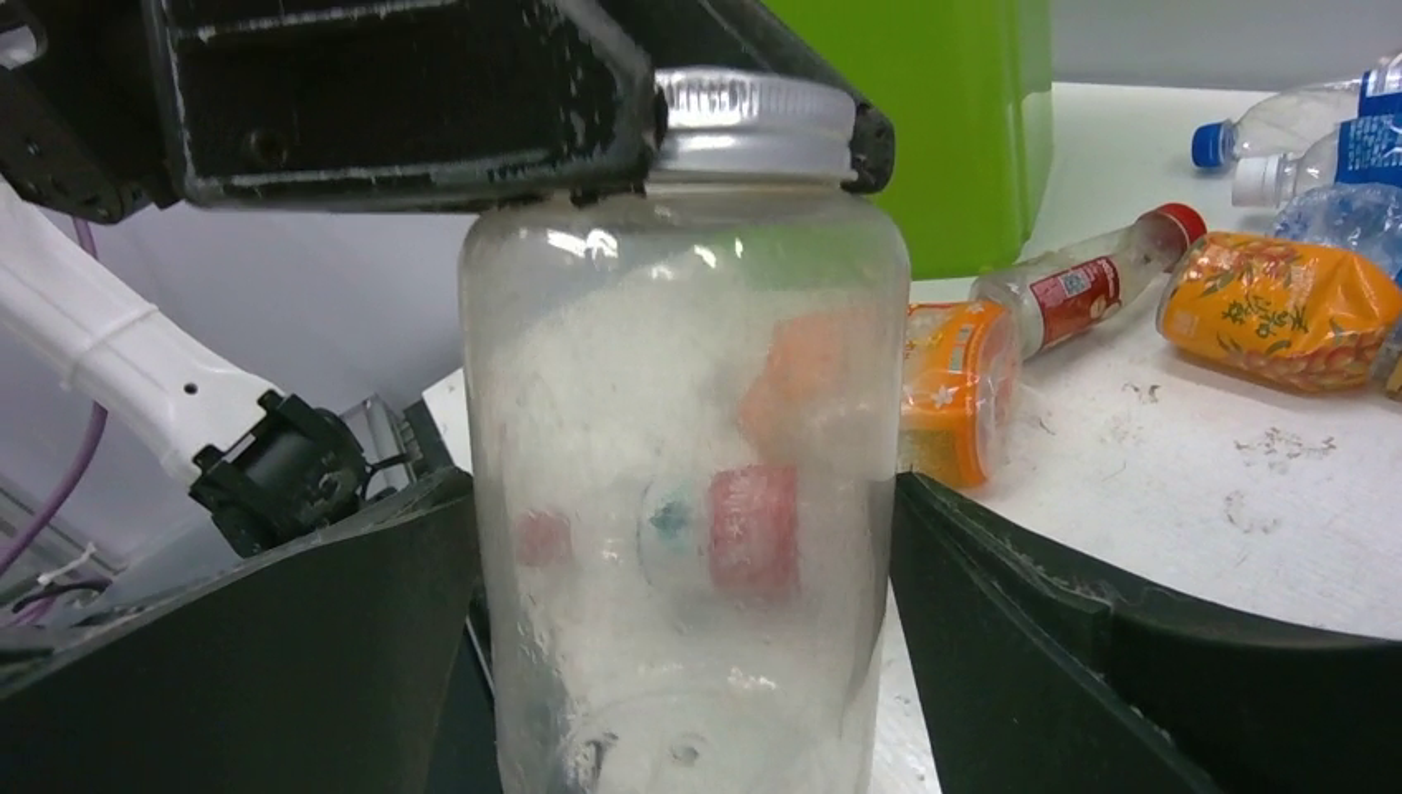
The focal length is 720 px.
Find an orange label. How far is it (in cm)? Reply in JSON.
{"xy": [1282, 306], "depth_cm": 34.4}
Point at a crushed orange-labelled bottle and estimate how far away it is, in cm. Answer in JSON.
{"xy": [961, 334], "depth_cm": 38.3}
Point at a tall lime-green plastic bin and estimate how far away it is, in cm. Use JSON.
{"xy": [946, 58], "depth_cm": 43.3}
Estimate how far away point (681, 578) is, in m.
0.10
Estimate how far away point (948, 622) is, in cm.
11.3
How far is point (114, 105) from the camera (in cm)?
20.7
